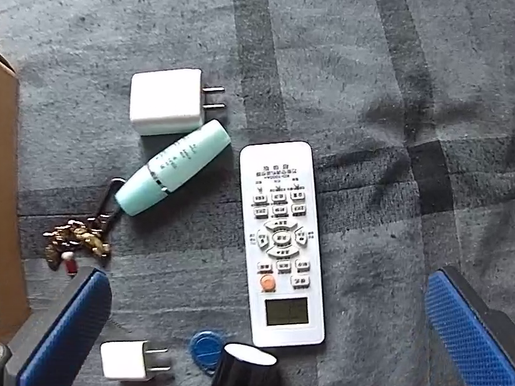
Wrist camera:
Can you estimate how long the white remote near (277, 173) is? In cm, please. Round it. It's about 13 centimetres long.
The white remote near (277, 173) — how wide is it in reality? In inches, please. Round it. Probably around 2 inches.
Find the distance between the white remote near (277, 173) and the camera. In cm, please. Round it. Maybe 25 centimetres.
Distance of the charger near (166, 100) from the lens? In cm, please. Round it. Depth: 25 centimetres.
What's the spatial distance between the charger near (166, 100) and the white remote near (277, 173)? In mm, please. ~90 millimetres
